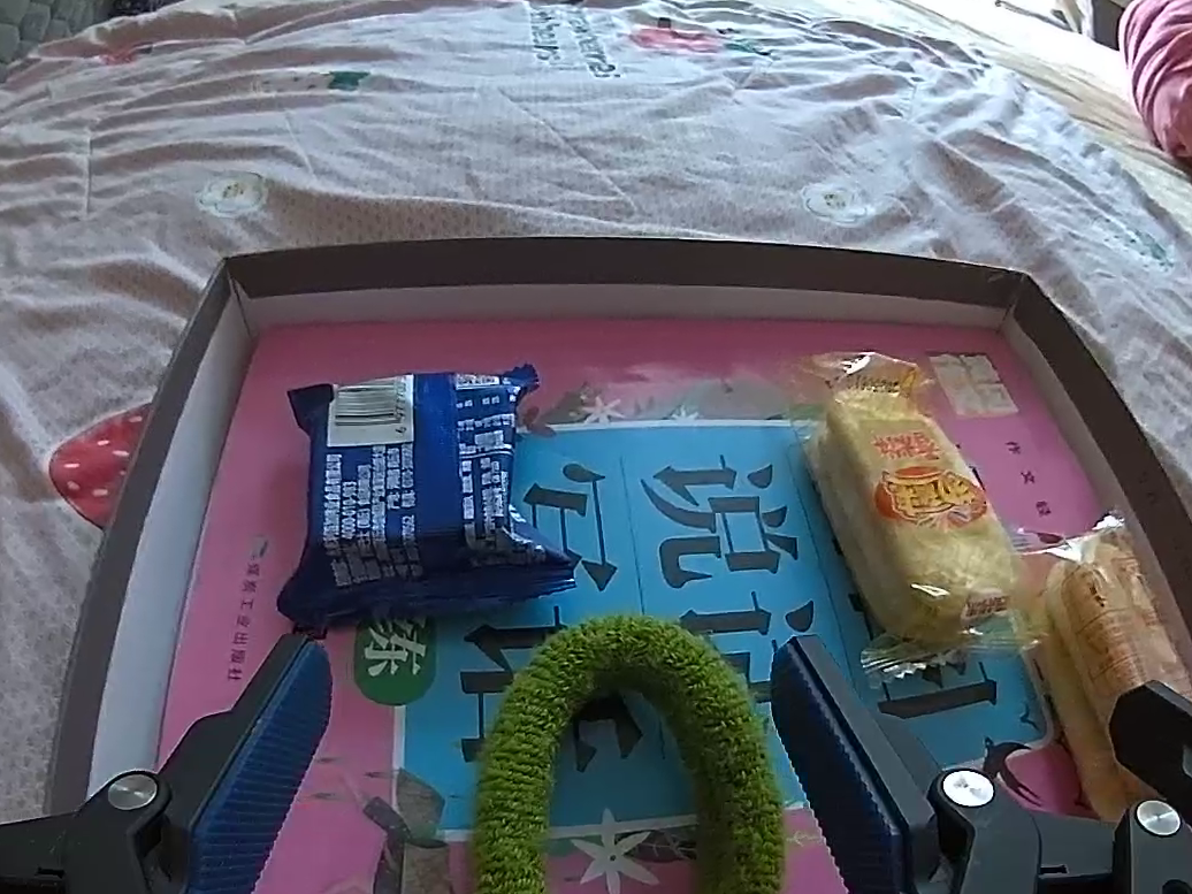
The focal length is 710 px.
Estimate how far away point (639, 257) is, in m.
0.229
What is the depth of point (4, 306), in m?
0.238
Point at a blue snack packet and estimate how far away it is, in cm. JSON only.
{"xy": [411, 521], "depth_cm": 16.0}
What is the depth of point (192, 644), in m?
0.157
